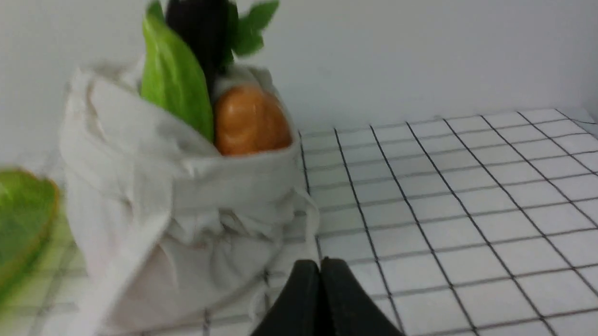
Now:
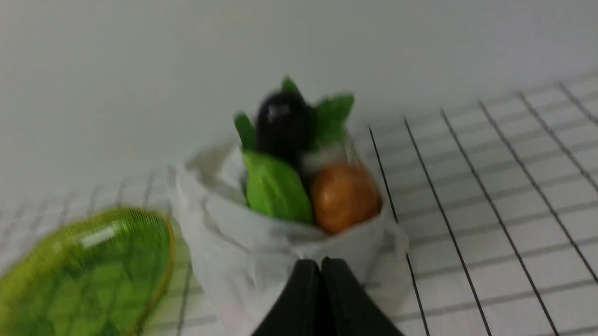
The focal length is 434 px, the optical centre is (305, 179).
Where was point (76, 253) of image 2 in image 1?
out of view
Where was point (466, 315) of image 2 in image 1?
hidden
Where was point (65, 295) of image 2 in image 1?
out of view
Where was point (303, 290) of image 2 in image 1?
on the gripper
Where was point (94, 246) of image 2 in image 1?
out of view
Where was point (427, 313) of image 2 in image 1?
hidden
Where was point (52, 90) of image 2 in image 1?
out of view
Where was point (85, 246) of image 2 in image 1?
out of view
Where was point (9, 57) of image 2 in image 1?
out of view
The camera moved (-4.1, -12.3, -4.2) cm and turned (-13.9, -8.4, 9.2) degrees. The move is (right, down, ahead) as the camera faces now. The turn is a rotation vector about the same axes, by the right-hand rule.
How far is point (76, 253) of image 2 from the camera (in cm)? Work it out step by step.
Match in image 1: out of view, so can't triangulate
Depth ≈ 58.2 cm
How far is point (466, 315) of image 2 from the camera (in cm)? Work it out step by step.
Match in image 1: hidden, so can't triangulate
Depth ≈ 37.2 cm
